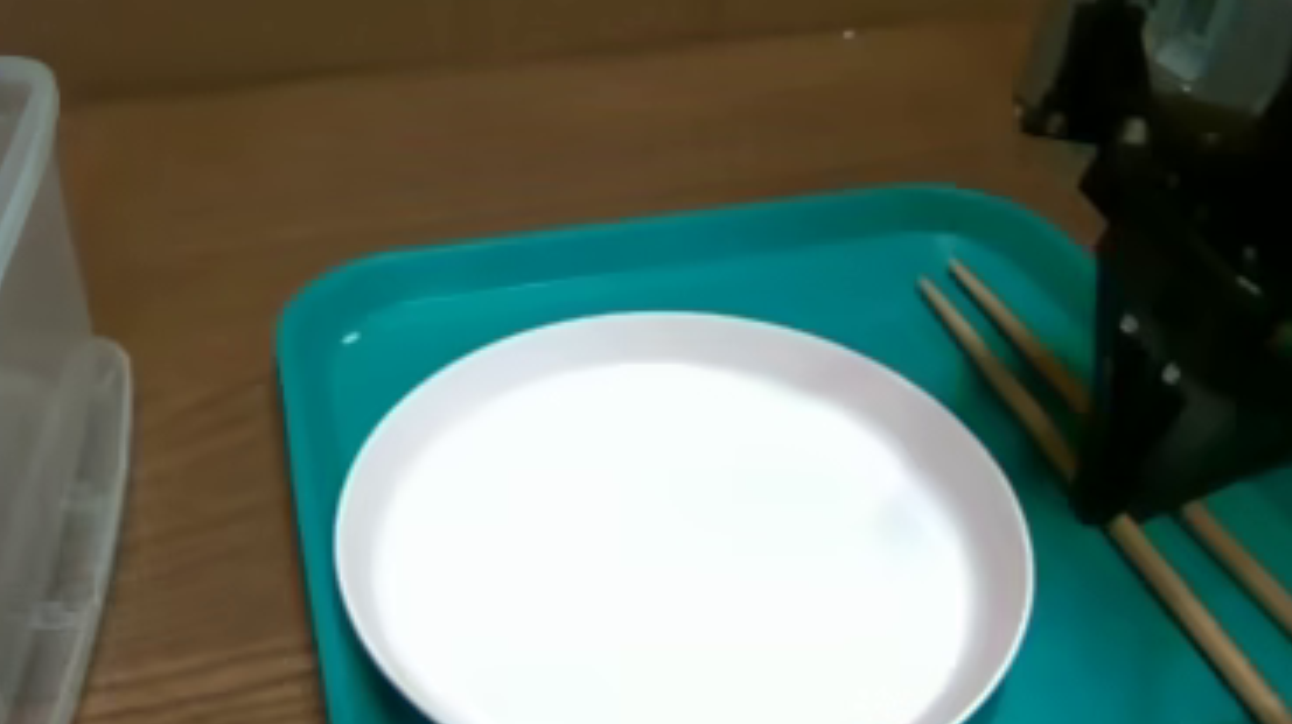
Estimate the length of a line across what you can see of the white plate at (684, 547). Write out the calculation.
Physical size ≈ 18.1 cm
Edge pixels: (337, 563), (1031, 563)
Size in the image = 1031 − 337 = 694 px
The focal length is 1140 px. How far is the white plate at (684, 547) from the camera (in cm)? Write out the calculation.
Distance from the camera = focal length × physical size ÷ size in the image = 1140 × 18.1 ÷ 694 = 29.7 cm
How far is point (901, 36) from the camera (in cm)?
65.9
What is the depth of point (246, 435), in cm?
36.2
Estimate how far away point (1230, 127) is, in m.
0.30
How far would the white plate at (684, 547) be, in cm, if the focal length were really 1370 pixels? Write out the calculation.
Distance from the camera = focal length × physical size ÷ size in the image = 1370 × 18.1 ÷ 694 = 35.7 cm
